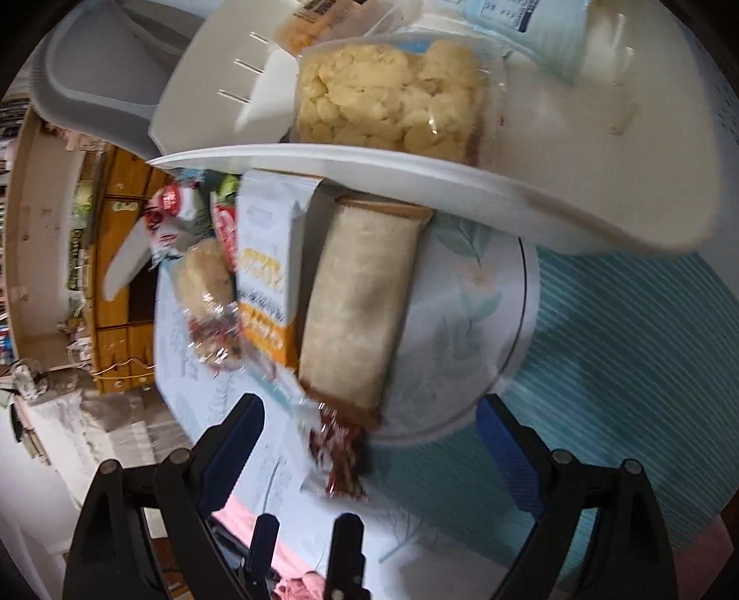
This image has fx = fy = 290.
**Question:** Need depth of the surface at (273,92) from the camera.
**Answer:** Roughly 19.8 cm

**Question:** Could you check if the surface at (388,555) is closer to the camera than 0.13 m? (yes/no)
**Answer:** No

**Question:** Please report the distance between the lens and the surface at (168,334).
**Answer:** Roughly 31.9 cm

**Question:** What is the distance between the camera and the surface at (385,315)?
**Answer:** Roughly 14.5 cm

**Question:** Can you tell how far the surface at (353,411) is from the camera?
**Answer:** Roughly 16.1 cm

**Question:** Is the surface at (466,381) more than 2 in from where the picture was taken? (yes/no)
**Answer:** Yes

